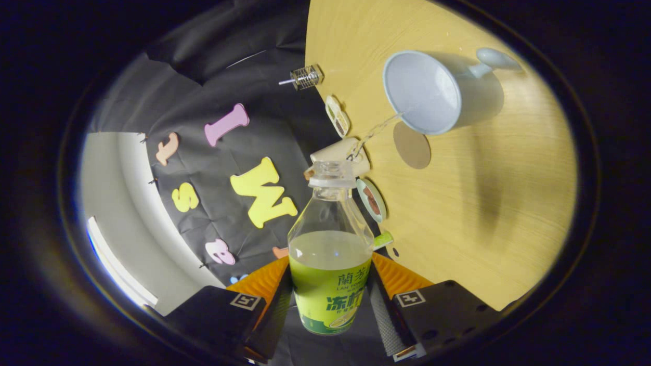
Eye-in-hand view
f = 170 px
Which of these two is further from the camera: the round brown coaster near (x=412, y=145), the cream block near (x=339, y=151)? cream block
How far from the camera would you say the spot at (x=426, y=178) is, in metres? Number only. 0.300
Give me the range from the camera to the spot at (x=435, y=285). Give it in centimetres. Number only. 6.2
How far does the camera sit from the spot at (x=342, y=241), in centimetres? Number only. 9.9
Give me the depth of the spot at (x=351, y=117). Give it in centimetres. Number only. 57.7
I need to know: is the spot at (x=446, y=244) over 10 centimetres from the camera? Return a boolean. true
